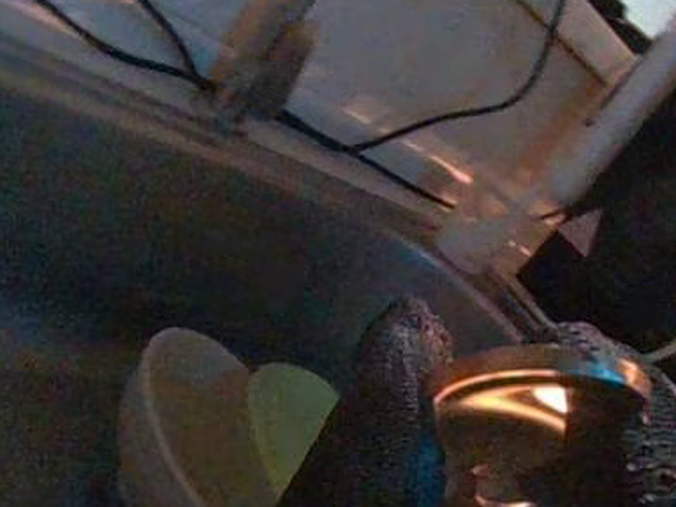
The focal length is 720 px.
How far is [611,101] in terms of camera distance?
0.603 m

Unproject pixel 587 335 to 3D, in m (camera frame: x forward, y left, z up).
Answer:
(0.080, -0.029, -0.010)

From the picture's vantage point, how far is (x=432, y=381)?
0.254ft

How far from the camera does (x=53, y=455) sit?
16.42 inches

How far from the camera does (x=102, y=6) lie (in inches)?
18.55

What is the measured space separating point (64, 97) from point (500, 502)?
377 mm

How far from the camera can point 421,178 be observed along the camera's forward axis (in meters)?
0.643

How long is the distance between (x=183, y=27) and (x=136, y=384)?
25.4 cm

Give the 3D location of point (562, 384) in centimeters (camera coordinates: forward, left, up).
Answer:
(7.1, -2.3, -1.4)

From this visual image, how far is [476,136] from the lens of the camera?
68.0 cm

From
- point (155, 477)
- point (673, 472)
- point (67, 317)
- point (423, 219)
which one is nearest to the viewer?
point (673, 472)

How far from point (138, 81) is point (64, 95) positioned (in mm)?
64

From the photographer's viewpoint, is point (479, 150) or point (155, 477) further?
point (479, 150)

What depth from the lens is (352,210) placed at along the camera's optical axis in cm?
54.3

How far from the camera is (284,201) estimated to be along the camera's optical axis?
0.506 m

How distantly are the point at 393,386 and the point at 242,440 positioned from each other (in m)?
0.380

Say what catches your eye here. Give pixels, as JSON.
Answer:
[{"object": "pale bowl", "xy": [187, 446]}]

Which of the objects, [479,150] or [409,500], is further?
[479,150]
